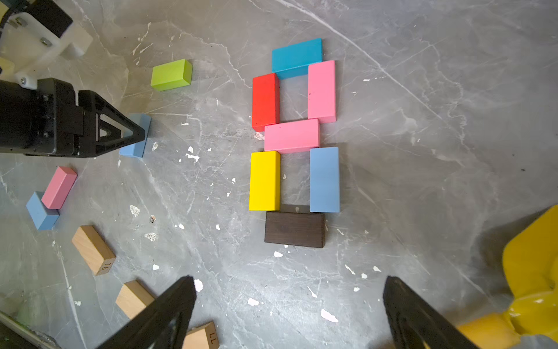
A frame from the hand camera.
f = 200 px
(1) Before grasping the red block at 264,84, should you move the gripper right?
1) Yes 2) No
Solution: 2
(2) If you want to line up with the pink side block at 64,176, is it a left or a right move?
1) left 2) right
Solution: 1
(3) how much up/down does the arm need to go, in the gripper frame, to face the light blue block at 324,156 straight on
Use centimetres.
Solution: 1.6 cm up.
(4) How far forward of the tool tip is the pink side block at 64,176, along the tool axis?
1) 10.7 cm 2) 20.9 cm
Solution: 2
(5) Sideways, where's the light blue block at 324,156 compared to the fingertips?
1) 3.8 cm to the left 2) 3.8 cm to the right
Solution: 2
(6) How far must I push the gripper forward so the fingertips line up with the red block at 264,84?
1) 18.6 cm 2) 33.2 cm 3) 59.1 cm 4) 105.1 cm
Solution: 1
